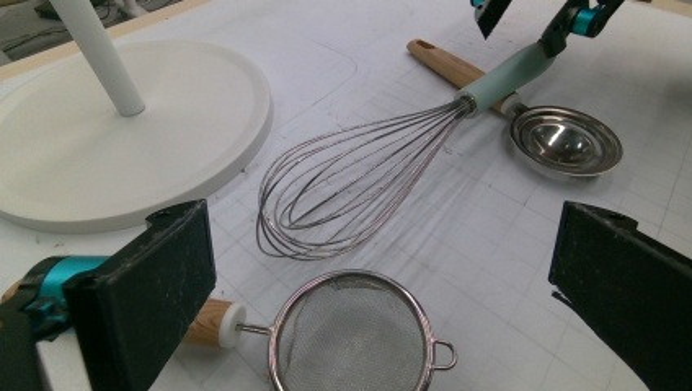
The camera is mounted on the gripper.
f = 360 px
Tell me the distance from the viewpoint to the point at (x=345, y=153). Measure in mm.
~255 millimetres
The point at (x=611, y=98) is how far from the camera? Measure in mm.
~302 millimetres
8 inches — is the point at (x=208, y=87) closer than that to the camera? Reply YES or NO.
NO
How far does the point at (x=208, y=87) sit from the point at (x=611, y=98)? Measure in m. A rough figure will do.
~0.34 metres
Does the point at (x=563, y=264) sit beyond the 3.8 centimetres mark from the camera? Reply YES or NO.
YES
